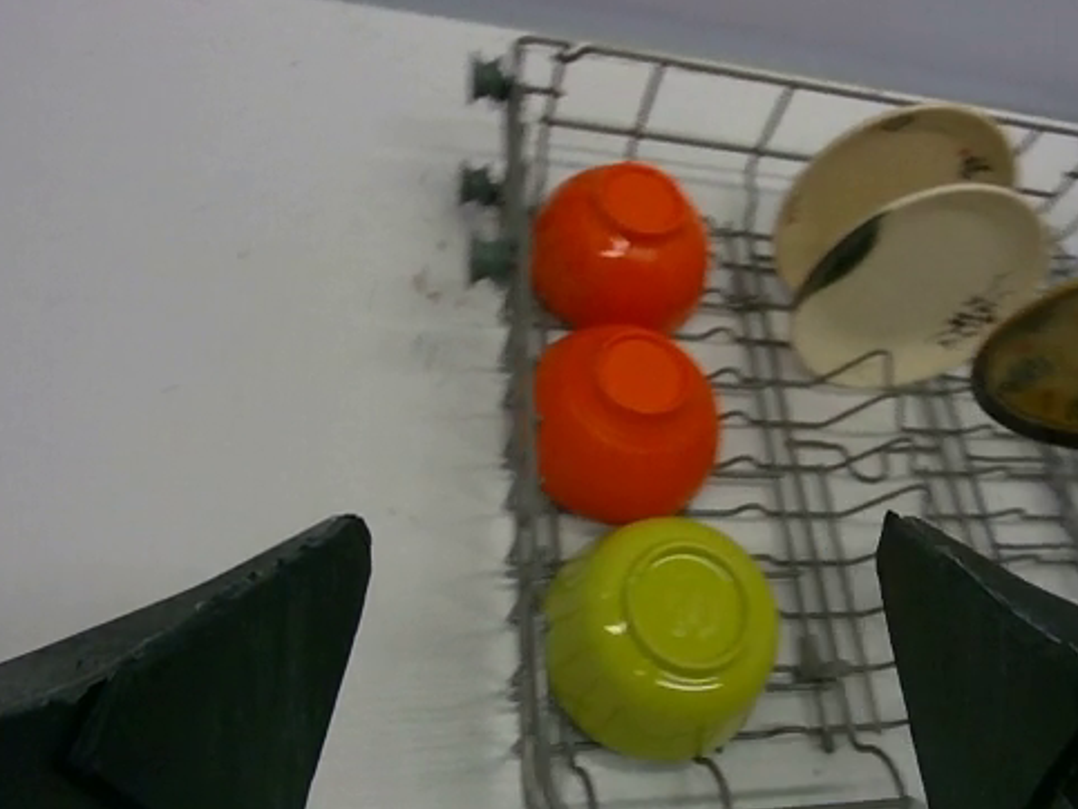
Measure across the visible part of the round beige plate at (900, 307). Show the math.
Real size ≈ 14.6 cm
Opposite edges: (824, 377), (1014, 194)
Apparent size = sqrt((1014 - 824)^2 + (377 - 194)^2) = 264 px
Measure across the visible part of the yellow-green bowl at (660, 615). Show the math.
Real size ≈ 10.5 cm
Opposite edges: (662, 519), (662, 760)
Apparent size = 760 - 519 = 241 px
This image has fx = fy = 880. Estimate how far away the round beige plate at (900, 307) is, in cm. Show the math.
Distance from the camera = focal length * real size / apparent size = 880 * 14.6 / 264 = 48.7 cm
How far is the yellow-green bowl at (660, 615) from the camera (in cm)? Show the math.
Distance from the camera = focal length * real size / apparent size = 880 * 10.5 / 241 = 38.3 cm
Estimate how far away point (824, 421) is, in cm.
52.4
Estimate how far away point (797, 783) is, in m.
0.414
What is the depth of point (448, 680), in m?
0.392
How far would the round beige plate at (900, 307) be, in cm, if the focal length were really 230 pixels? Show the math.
Distance from the camera = focal length * real size / apparent size = 230 * 14.6 / 264 = 12.7 cm
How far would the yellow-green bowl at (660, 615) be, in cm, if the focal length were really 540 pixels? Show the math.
Distance from the camera = focal length * real size / apparent size = 540 * 10.5 / 241 = 23.5 cm
